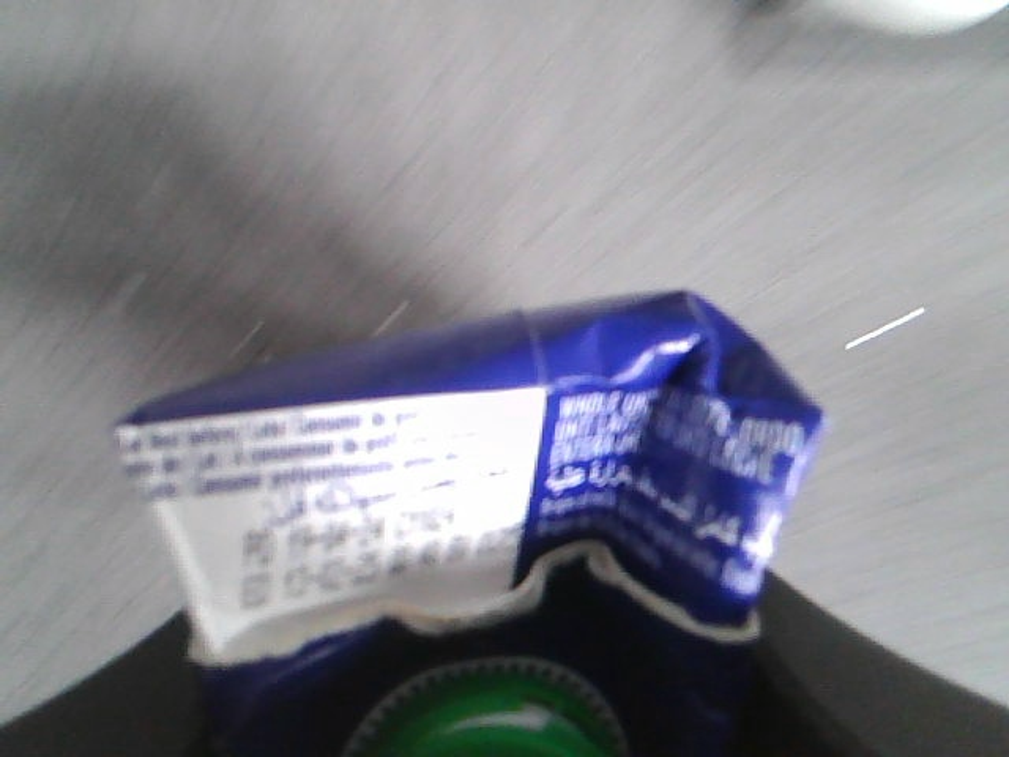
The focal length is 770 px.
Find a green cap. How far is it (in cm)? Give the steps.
Location: (495, 705)
Opposite edges: (377, 707), (609, 707)
Size in the image = 609 − 377 = 232 px
Real size ≈ 2.3 cm
Distance from the camera = focal length × real size / size in the image = 770 × 2.3 / 232 = 7.6 cm
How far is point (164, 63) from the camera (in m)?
0.334
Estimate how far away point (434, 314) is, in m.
0.324
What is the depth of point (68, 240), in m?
0.321
